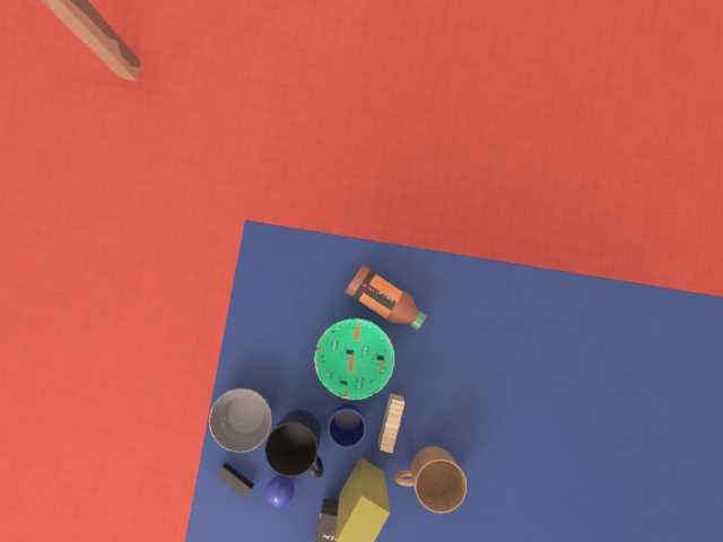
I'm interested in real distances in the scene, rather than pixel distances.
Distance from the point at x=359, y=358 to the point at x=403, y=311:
12.2 centimeters
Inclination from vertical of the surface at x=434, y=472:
90°
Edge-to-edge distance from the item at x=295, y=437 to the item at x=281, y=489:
3.4 centimeters
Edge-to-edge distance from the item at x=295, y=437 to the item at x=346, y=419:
1.7 centimeters
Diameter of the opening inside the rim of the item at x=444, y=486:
7.9 centimeters
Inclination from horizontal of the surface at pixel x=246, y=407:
0°
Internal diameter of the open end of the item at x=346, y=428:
5.6 centimeters
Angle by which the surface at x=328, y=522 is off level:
0°
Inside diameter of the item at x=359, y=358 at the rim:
12.7 centimeters
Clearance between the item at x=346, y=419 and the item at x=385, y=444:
3.2 centimeters
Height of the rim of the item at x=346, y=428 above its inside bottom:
6.9 centimeters
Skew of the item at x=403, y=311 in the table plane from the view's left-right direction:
33°
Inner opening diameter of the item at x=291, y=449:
7.8 centimeters
